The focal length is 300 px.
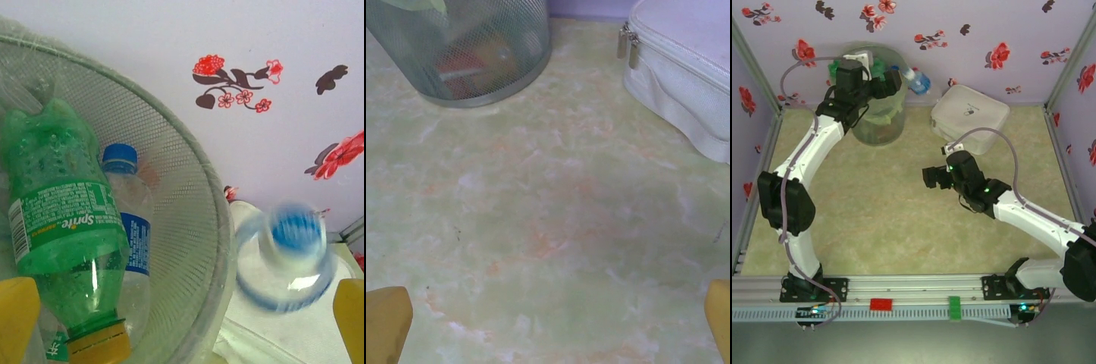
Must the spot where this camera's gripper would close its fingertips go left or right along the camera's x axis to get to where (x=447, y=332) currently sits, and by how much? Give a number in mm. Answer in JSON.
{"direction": "left", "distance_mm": 90}

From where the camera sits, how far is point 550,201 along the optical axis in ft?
1.003

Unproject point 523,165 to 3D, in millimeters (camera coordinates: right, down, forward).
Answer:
(-28, -18, 332)

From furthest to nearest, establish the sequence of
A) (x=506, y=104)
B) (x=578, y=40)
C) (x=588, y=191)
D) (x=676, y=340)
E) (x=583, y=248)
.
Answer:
(x=578, y=40) > (x=506, y=104) > (x=588, y=191) > (x=583, y=248) > (x=676, y=340)

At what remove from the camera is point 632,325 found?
9.42 inches

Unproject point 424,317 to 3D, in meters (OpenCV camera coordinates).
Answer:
(-0.111, 0.122, 0.264)

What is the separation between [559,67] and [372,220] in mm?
300

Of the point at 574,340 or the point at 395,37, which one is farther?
the point at 395,37

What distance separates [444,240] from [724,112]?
289 mm

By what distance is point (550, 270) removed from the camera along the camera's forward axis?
270 millimetres

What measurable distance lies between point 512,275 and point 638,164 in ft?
0.557

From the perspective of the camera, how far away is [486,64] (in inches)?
13.22

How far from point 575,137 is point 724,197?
16.6cm

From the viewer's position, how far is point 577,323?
0.246 meters

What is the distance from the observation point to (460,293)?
0.888 feet

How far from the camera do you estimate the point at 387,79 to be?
1.456 feet

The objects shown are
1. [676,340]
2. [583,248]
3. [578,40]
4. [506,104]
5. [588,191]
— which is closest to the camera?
[676,340]

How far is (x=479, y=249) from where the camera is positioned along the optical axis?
290 millimetres

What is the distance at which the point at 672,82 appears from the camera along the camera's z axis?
0.929 feet

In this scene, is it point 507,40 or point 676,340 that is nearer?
point 676,340

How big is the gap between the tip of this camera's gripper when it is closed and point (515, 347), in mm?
183

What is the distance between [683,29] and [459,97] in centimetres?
26.2

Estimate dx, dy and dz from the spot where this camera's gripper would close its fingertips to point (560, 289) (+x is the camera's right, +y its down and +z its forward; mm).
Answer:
(8, 58, 168)

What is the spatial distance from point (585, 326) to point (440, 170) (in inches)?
9.02

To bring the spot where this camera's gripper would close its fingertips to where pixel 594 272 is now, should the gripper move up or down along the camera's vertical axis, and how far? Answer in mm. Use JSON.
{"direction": "down", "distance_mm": 45}

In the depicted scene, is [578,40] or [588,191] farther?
[578,40]

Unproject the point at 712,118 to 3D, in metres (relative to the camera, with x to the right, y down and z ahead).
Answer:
(0.150, -0.058, 0.265)
